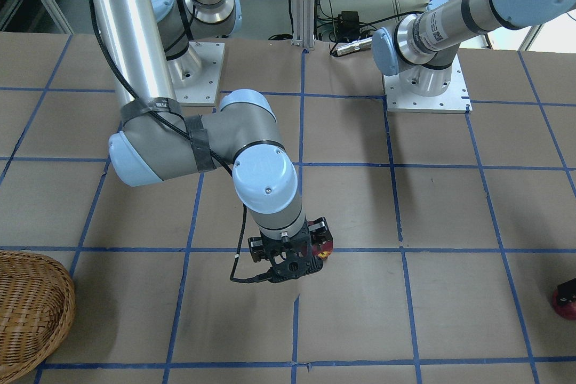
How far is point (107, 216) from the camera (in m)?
0.87
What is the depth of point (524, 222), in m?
0.92
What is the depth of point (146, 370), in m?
0.71
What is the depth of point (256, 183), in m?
0.44
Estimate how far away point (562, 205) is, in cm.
94.7
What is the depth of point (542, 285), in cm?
83.8
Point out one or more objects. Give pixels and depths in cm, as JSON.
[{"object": "aluminium frame post", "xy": [303, 10], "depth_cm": 108.8}, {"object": "wicker basket", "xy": [31, 297], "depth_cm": 75.2}]
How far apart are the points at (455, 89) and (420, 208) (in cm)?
42.7
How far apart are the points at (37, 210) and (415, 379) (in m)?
0.92
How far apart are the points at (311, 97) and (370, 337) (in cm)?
67.8
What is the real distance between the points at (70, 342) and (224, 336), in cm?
29.9
